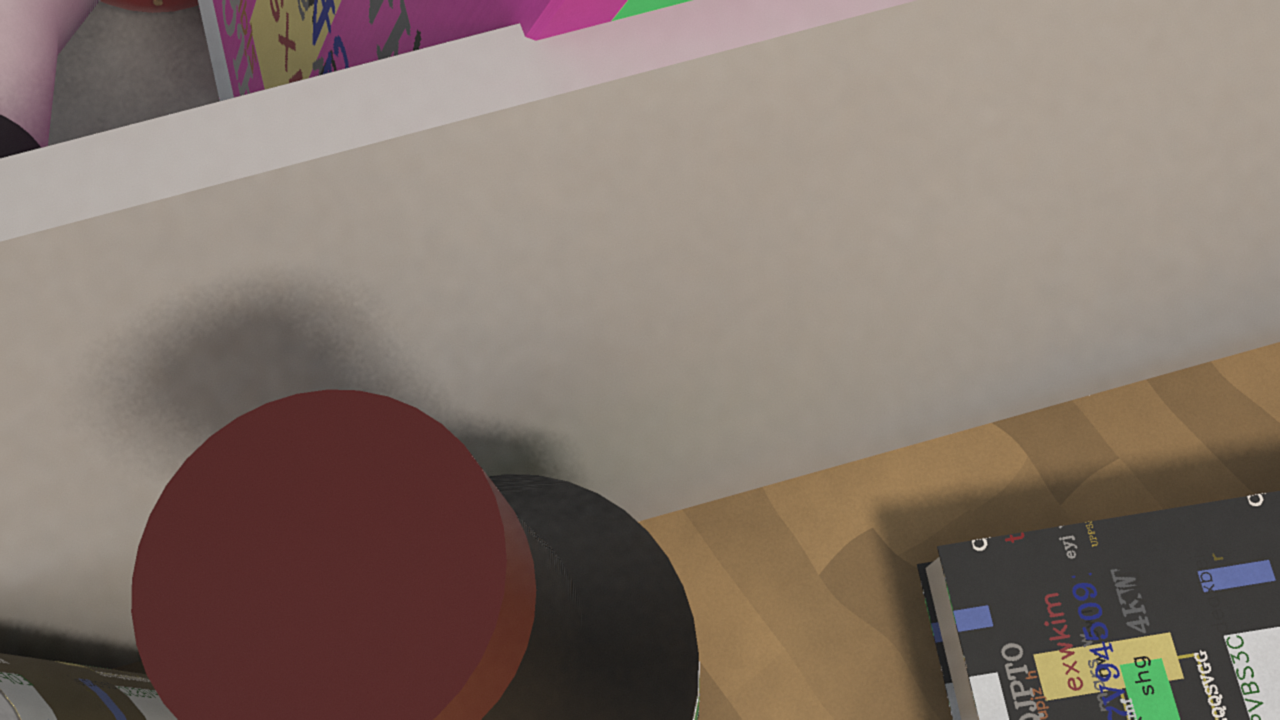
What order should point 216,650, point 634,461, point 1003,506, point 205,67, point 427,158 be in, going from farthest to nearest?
point 205,67 > point 1003,506 > point 634,461 > point 427,158 > point 216,650

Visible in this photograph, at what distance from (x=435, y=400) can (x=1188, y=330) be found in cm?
19.9

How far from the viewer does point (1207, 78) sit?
0.503 ft

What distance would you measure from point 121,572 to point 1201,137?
0.704ft

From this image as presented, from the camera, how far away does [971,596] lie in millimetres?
283

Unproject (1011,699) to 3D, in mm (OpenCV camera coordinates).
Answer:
(90, 82, 274)

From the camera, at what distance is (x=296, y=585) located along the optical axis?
0.09m

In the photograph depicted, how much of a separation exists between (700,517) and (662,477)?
4.5 centimetres

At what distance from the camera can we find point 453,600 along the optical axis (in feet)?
0.29

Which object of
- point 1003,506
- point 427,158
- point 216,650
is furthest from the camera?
point 1003,506

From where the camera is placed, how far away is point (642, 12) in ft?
0.39

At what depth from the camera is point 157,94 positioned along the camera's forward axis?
37.5 centimetres

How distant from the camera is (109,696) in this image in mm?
253

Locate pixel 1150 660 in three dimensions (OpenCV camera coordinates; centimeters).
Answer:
(12.4, 7.3, 27.6)

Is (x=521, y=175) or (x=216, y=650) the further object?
(x=521, y=175)

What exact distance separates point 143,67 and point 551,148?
307 millimetres

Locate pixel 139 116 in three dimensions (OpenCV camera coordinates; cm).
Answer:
(-16.4, -8.0, 37.2)

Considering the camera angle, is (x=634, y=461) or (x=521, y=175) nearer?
(x=521, y=175)

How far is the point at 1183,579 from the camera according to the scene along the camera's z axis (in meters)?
0.28

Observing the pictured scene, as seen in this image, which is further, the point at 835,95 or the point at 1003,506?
the point at 1003,506

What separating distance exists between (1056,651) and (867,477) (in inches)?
2.77

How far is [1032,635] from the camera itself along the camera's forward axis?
27.9 centimetres

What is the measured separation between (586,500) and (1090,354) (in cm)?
16.2
